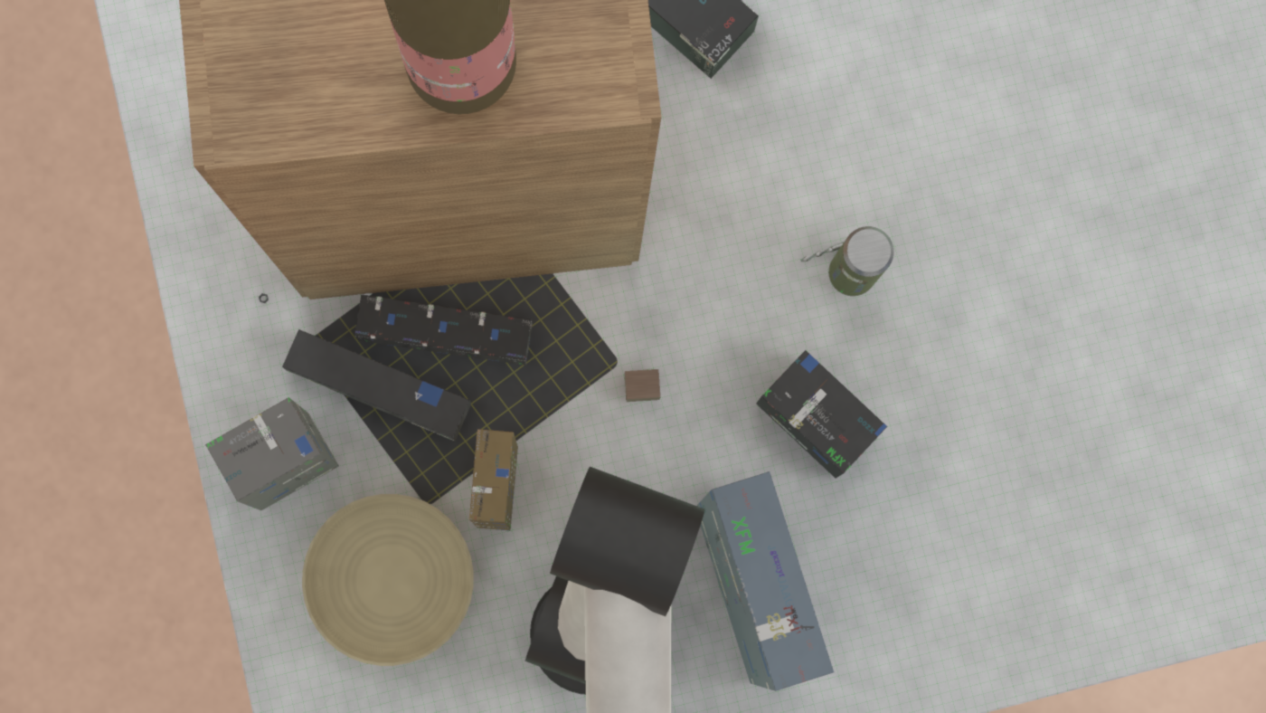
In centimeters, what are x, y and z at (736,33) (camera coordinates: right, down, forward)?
(11.2, -34.9, 221.3)

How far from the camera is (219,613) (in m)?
3.087

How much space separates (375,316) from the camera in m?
2.183

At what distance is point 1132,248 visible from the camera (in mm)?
2257

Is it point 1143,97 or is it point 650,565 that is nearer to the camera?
point 650,565

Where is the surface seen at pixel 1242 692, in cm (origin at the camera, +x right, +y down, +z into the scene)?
(92.8, 51.2, 311.1)

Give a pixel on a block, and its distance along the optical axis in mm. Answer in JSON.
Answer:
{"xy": [642, 385], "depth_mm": 2195}

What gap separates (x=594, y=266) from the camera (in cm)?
222.2

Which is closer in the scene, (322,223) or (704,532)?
(322,223)

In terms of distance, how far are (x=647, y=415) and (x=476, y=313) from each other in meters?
0.217

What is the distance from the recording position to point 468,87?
153.6cm

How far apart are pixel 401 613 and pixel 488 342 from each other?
30.3 cm

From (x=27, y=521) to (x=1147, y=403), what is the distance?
1.727 m

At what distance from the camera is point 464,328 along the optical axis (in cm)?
218.4

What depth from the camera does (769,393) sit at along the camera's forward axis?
7.067 ft

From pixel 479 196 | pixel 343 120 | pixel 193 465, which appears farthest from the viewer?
pixel 193 465

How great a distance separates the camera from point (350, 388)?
85.62 inches

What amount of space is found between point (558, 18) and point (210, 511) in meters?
0.818
